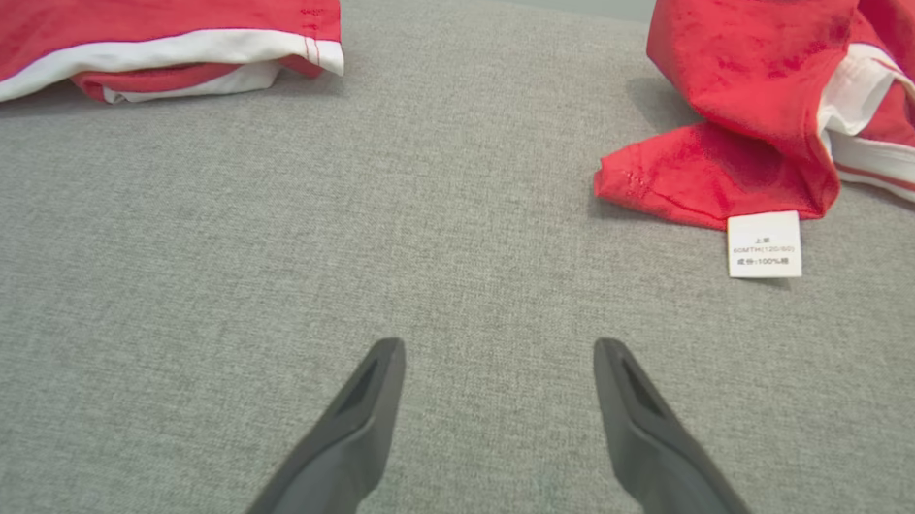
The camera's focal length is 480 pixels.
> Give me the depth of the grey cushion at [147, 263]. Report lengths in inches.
6.5 in.
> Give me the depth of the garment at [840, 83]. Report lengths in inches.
7.6 in.
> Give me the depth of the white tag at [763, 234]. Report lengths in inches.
7.3 in.
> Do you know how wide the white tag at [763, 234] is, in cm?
2.7 cm.
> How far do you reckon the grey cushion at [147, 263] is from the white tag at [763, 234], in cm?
22.9 cm.
